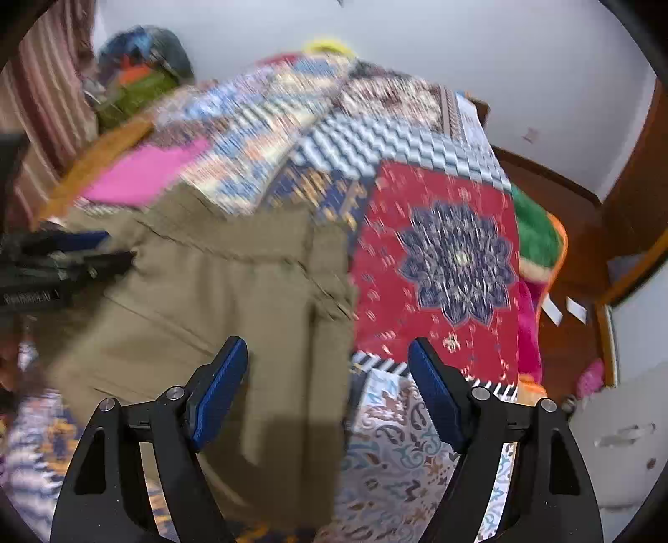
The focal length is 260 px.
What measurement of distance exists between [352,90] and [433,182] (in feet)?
0.854

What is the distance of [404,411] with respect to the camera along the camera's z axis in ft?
0.467

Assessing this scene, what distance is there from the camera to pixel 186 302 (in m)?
0.135

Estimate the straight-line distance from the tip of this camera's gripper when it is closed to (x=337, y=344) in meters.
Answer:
0.010

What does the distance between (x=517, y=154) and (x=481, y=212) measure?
1604 millimetres

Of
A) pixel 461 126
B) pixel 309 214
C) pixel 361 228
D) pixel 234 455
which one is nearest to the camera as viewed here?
pixel 234 455

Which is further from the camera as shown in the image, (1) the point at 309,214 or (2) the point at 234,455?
(1) the point at 309,214

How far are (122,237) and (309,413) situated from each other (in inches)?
7.54

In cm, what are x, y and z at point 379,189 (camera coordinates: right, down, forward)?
(5.0, -8.3, 23.0)

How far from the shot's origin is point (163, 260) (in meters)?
0.149

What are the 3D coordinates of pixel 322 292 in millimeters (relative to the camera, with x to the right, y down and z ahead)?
(-2, 9, 151)

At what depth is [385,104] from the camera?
1.125ft

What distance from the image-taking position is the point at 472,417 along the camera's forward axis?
6.2 centimetres

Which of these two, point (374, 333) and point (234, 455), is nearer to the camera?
point (234, 455)

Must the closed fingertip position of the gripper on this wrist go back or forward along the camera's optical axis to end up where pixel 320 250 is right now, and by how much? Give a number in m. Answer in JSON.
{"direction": "forward", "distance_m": 0.032}

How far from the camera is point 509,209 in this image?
0.219m

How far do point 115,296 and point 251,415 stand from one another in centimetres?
12.4

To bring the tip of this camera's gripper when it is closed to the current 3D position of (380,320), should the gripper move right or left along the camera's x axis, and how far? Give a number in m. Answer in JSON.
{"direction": "right", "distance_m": 0.037}

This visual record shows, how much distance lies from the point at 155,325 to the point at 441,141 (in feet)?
1.136

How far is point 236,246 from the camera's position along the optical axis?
15.9 cm

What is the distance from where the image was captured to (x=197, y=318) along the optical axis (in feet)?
0.432

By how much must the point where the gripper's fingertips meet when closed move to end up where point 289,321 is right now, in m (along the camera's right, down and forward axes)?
(-0.021, -0.012, 0.006)

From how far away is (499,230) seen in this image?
209 millimetres

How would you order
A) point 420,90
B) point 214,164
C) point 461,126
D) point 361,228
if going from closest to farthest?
point 361,228, point 214,164, point 461,126, point 420,90

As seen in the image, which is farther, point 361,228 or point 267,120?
point 267,120

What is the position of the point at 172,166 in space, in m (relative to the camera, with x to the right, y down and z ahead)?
(-0.244, -0.174, 0.328)

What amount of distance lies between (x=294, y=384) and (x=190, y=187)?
6.75 inches
